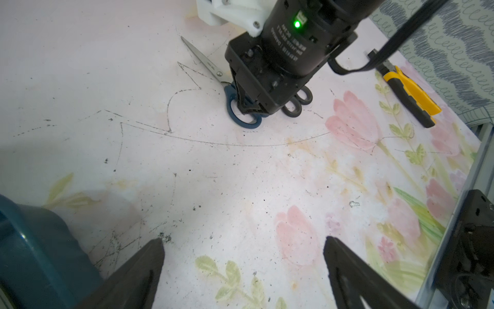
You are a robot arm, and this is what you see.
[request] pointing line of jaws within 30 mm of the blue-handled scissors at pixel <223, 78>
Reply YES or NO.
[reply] NO.
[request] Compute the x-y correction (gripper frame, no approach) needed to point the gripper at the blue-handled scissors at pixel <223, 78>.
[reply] 1.2 in left / 2.4 in up.
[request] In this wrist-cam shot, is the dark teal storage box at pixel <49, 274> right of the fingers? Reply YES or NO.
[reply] NO.
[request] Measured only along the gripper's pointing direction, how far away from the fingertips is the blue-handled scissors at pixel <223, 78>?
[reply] 8.1 in.
